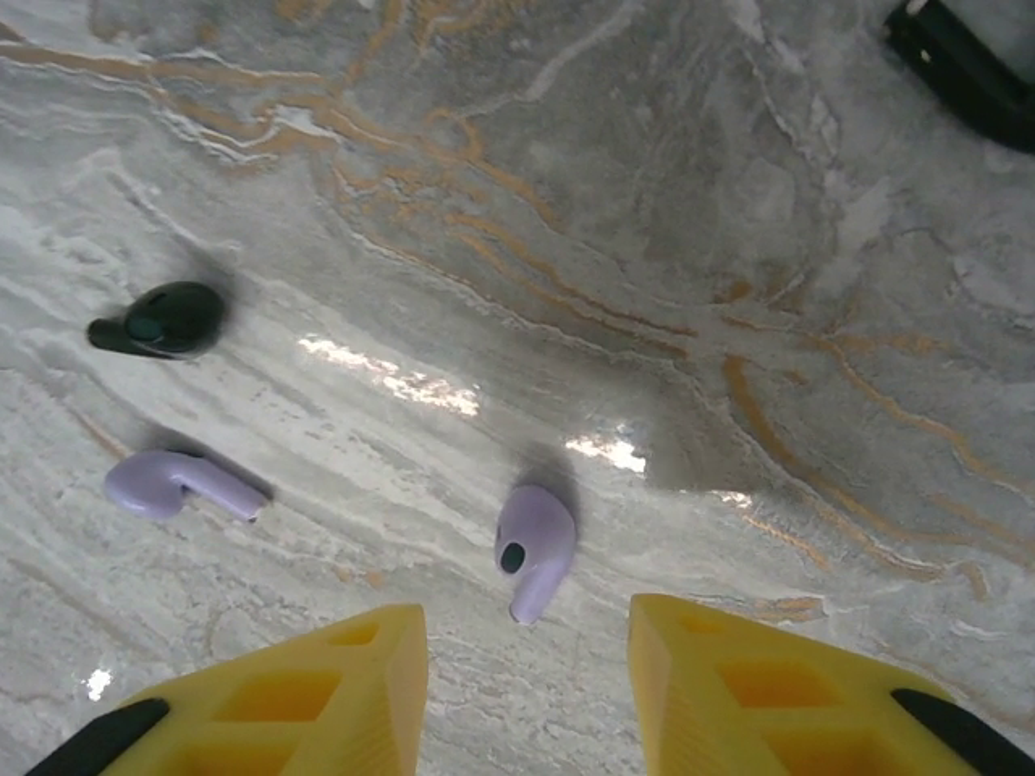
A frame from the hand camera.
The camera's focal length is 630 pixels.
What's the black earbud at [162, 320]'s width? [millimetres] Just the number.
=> 12
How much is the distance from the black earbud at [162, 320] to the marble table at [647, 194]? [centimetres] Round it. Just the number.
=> 8
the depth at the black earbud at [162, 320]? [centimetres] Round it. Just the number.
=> 10
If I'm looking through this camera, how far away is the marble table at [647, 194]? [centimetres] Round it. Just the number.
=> 9
